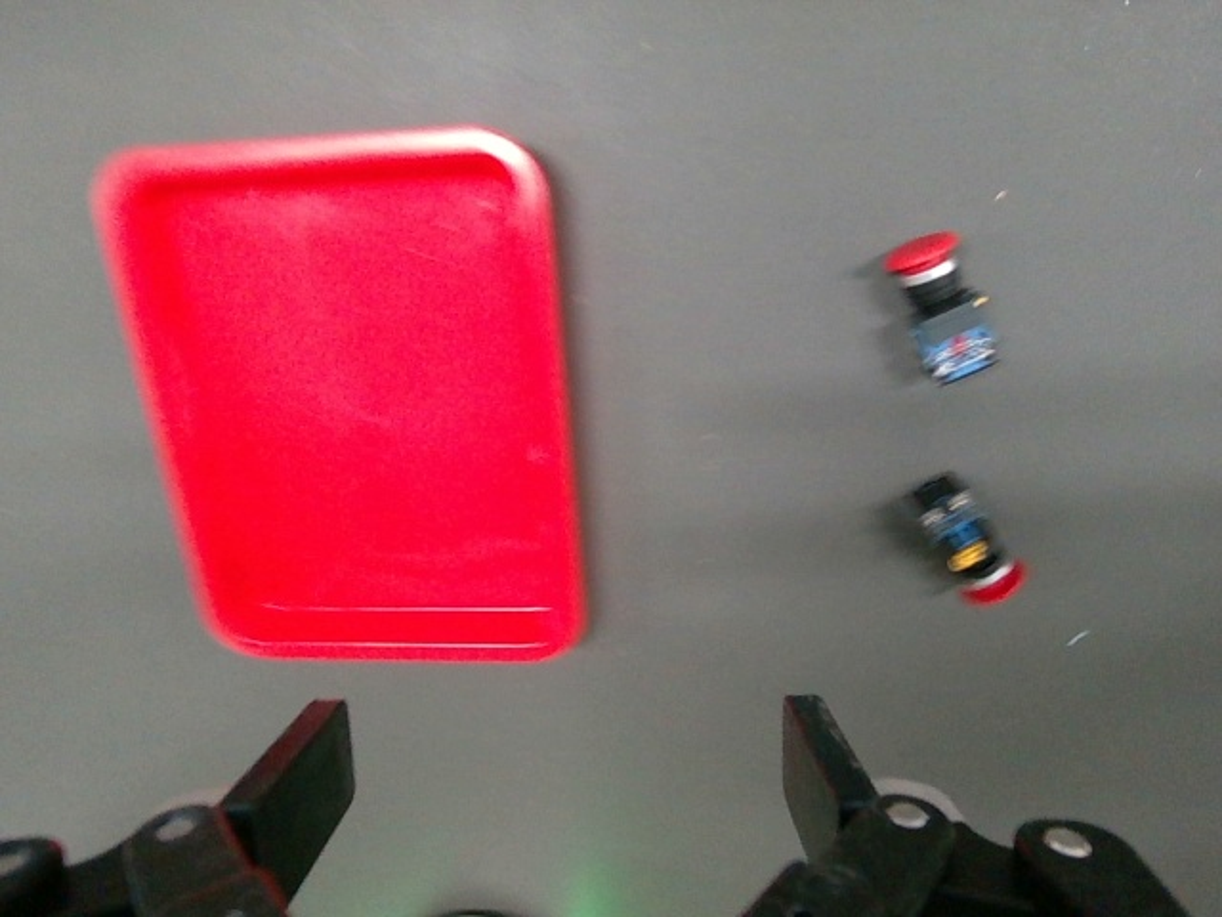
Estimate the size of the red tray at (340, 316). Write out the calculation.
Physical size ≈ 32.6 cm
Opposite edges: (316, 137), (361, 657)
Size in the image = √((361 − 316)² + (657 − 137)²) = 522 px
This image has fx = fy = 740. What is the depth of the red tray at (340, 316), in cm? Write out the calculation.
Distance = focal length × physical size / size in the image = 740 × 32.6 / 522 = 46.2 cm
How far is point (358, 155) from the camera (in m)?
0.411
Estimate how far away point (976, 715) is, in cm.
49.8
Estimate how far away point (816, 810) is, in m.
0.125
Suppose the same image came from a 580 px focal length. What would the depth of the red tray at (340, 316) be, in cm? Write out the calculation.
Distance = focal length × physical size / size in the image = 580 × 32.6 / 522 = 36.2 cm
